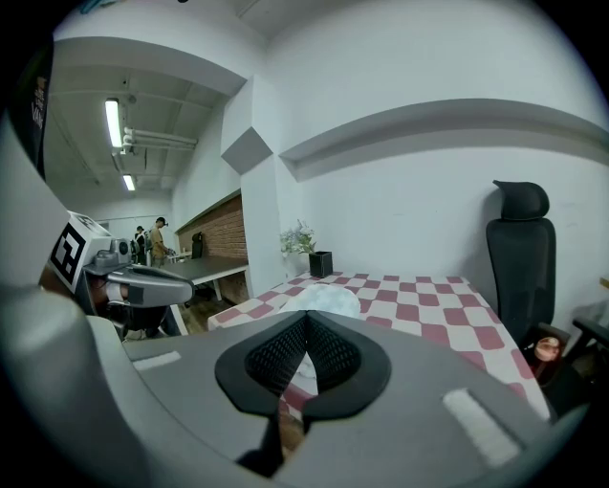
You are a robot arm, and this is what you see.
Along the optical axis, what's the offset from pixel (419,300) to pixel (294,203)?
Looks like 533 mm.
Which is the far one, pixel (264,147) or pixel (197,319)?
I think pixel (197,319).
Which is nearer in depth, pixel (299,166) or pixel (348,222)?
Pixel (348,222), I think.
